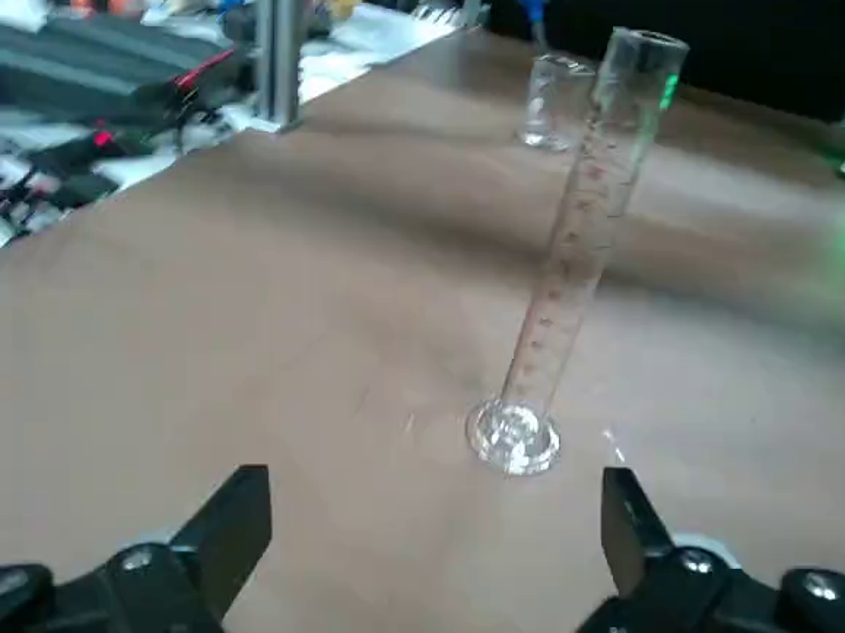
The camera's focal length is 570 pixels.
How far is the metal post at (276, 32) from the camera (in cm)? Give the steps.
True size: about 4.9 cm
Opposite edges: (257, 32), (301, 32)
Size in the image = 301 - 257 = 44 px
Distance from the camera = focal length * true size / size in the image = 570 * 4.9 / 44 = 63.5 cm
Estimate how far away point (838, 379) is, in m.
0.491
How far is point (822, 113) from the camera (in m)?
1.659
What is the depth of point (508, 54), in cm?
147.3
